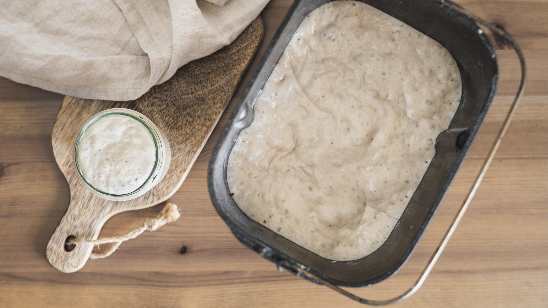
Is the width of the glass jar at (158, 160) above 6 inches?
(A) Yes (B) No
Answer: (B) No
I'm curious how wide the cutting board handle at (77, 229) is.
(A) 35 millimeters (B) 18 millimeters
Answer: (A) 35 millimeters
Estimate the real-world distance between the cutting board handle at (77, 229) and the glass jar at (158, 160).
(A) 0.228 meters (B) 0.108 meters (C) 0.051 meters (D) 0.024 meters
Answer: (B) 0.108 meters
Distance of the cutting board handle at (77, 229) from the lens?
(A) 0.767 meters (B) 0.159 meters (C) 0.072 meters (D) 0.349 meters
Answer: (D) 0.349 meters
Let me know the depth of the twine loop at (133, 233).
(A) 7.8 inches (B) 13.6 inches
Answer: (B) 13.6 inches
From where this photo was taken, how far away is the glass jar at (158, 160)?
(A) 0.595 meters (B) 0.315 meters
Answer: (B) 0.315 meters
